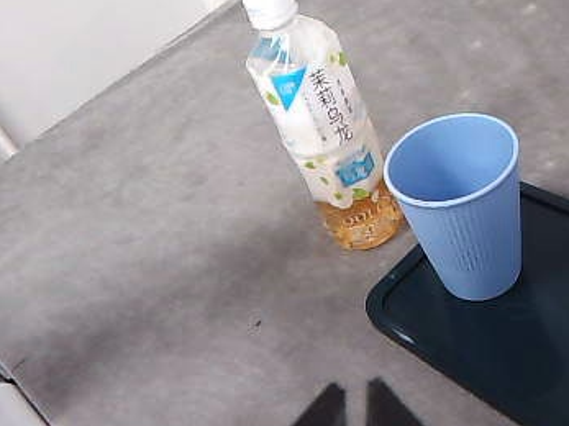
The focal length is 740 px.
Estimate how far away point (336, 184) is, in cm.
51.4
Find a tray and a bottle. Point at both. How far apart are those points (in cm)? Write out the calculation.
Tray: pixel (545, 353), depth: about 45.3 cm
Bottle: pixel (297, 66), depth: about 45.5 cm
Difference in the image plane: about 23.3 cm
Depth difference = 45.5 - 45.3 = 0.2 cm
Total distance = sqrt(difference in the image plane^2 + depth difference^2) = sqrt(23.3^2 + 0.2^2) = 23.3 cm
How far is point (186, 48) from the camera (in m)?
0.906
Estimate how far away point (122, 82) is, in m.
0.898
